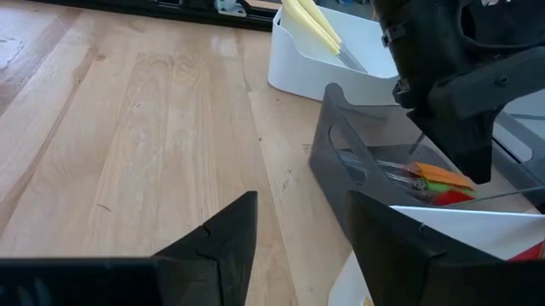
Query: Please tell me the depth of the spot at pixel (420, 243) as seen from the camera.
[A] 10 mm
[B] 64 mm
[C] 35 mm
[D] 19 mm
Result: [B] 64 mm
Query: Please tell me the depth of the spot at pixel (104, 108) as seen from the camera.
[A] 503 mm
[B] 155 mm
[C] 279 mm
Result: [C] 279 mm
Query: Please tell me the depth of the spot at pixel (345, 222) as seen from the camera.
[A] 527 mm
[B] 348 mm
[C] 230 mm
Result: [C] 230 mm
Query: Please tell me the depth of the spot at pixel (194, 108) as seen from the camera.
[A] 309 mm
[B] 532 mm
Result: [A] 309 mm
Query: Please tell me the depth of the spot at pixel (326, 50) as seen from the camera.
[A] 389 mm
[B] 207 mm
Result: [A] 389 mm
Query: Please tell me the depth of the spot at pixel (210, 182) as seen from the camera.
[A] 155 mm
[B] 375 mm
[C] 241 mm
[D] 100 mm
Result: [C] 241 mm
